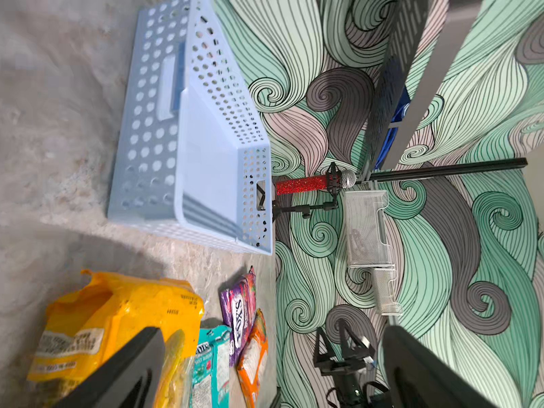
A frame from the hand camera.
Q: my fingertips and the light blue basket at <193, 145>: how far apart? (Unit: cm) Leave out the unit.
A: 32.1
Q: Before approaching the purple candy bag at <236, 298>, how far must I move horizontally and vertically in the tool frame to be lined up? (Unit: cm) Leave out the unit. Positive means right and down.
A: -6.8, 25.2
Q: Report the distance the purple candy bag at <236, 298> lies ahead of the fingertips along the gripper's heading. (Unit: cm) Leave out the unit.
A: 25.3
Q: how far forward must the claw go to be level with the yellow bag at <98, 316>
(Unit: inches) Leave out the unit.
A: 1.6
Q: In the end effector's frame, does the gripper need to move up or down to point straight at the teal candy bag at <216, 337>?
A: down
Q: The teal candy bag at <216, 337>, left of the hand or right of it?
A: left
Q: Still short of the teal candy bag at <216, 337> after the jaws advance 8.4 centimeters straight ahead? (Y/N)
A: Y
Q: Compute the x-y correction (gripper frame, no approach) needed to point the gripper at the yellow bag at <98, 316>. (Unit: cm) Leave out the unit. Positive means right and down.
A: -11.2, 3.7
